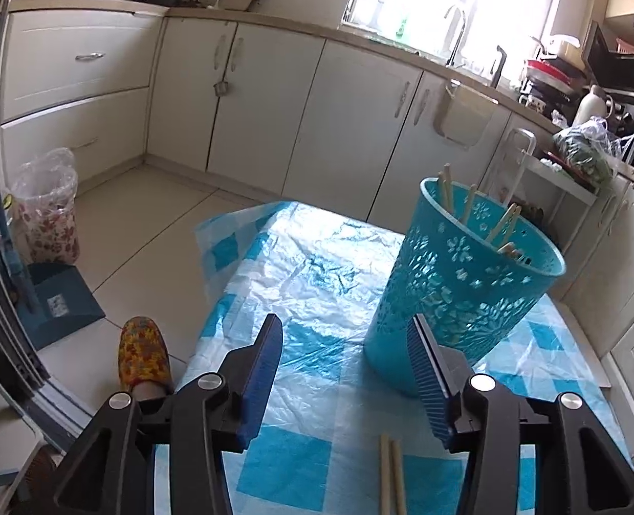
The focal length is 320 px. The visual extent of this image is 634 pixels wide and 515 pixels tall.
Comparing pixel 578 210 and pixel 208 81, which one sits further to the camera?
pixel 208 81

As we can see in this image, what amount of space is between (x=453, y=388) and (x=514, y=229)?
0.742ft

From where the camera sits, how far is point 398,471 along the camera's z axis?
0.18m

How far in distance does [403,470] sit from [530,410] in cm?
16.7

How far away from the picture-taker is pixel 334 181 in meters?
1.21

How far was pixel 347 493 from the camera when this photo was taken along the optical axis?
0.16 m

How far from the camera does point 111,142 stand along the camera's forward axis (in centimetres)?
104.9

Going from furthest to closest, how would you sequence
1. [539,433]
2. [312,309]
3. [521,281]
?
1. [312,309]
2. [521,281]
3. [539,433]

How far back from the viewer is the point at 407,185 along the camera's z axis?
115.3cm

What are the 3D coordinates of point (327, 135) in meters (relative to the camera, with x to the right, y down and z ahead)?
(0.034, -0.457, 1.120)

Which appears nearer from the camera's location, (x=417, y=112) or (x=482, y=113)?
(x=482, y=113)

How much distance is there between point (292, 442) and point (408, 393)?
112 mm

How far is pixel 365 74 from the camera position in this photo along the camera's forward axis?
0.97 metres

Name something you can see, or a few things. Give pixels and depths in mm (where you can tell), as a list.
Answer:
- blue-checked table [304,288]: 325 mm
- bagged bin [45,211]
- wire rack [544,176]
- blue dustpan [58,309]
- teal cut-out basket [462,288]: 179 mm

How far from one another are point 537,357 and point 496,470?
1.248ft

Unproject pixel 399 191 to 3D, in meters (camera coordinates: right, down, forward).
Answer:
(0.317, -0.257, 1.171)

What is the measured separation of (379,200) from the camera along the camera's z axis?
47.70 inches

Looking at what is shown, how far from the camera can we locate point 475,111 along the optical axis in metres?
0.84
